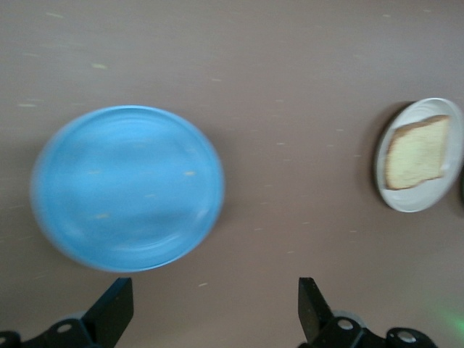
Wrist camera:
the plate at (127, 180) forward offset from the gripper tips along the tool axis: 6.8 inches
the plate at (127, 180) left/right from fingers: Left by 4.6 inches
Tool tip up/down in camera frame to the plate at (127, 180): Up
